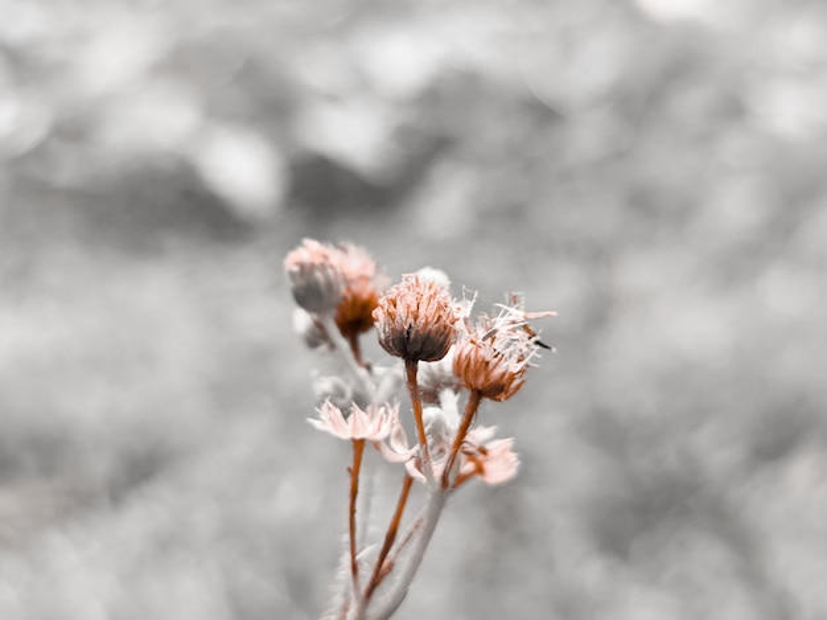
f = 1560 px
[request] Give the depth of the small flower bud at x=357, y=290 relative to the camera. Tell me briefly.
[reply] 0.185 metres from the camera.
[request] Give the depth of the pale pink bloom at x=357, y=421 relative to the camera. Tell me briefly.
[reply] 0.163 metres from the camera.
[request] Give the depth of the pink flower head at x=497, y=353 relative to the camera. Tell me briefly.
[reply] 0.163 metres from the camera.
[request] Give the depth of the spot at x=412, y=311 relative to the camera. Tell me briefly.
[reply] 0.158 metres from the camera.
